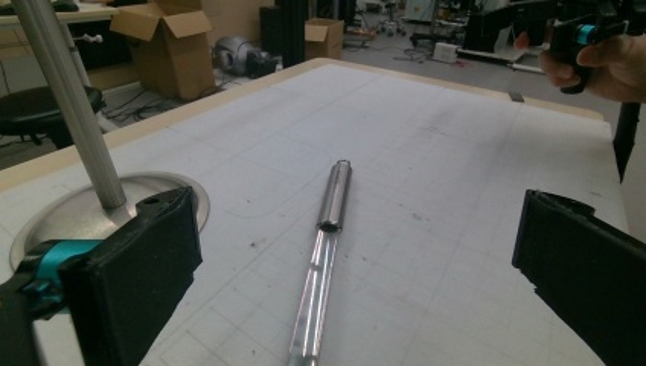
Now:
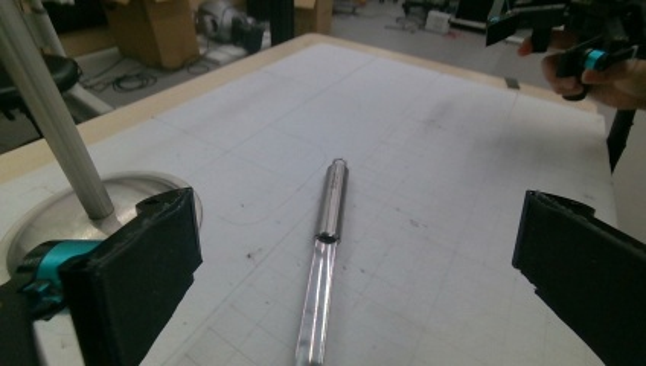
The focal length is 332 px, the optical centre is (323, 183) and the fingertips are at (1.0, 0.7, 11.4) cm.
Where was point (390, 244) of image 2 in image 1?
[393, 235]
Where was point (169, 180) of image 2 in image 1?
[180, 179]
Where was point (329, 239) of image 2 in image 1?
[331, 227]
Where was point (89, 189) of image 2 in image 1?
[103, 179]
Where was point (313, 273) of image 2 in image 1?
[314, 260]
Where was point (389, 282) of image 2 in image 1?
[390, 269]
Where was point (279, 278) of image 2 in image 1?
[281, 264]
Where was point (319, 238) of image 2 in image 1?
[321, 227]
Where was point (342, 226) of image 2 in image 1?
[344, 218]
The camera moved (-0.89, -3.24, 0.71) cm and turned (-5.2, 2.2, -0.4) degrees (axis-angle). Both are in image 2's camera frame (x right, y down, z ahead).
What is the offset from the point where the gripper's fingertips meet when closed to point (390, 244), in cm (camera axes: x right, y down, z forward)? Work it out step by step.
In image 1: (393, 235)
Lens distortion: small
With the camera's turn undone = (393, 235) rotated by (5.2, -2.2, 0.4) degrees = (379, 205)
Shift in y = 205 - 244 = -39 px
Pixels from centre = 205 - 183 = 22 px
Depth = (focal length * move down - pixels from centre * move ahead) / shift = (332 * (-3.24) - 22 * 0.71) / (-39) = (-1075.68 - 15.62) / (-39) = -1091.3 / (-39) = 28.0 cm
Right of the camera = (x - centre x) * depth / focal length = (390 - 323) * 28.0 / 332 = 5.7 cm
Down from the camera = (y - centre y) * depth / focal length = (244 - 183) * 28.0 / 332 = 5.1 cm
From the fingertips = (right, down, depth) - fingertips = (5.7, 5.1, 28.0) - (1.0, 0.7, 11.4) = (4.7, 4.4, 16.6) cm
If I closed now, would that point be between the fingertips? no
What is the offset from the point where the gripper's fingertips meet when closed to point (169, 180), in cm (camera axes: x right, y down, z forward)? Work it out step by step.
In image 1: (180, 179)
Lens distortion: small
With the camera's turn undone = (180, 179) rotated by (5.2, -2.2, 0.4) degrees = (164, 147)
Shift in y = 147 - 180 = -33 px
Pixels from centre = 147 - 183 = -36 px
Depth = (focal length * move down - pixels from centre * move ahead) / shift = (332 * (-3.24) - (-36) * 0.71) / (-33) = (-1075.68 - (-25.56)) / (-33) = -1050.12 / (-33) = 31.8 cm
Right of the camera = (x - centre x) * depth / focal length = (169 - 323) * 31.8 / 332 = -14.8 cm
Down from the camera = (y - centre y) * depth / focal length = (180 - 183) * 31.8 / 332 = -0.3 cm
From the fingertips = (right, down, depth) - fingertips = (-14.8, -0.3, 31.8) - (1.0, 0.7, 11.4) = (-15.8, -1.0, 20.4) cm
If I closed now, would that point be between the fingertips? no
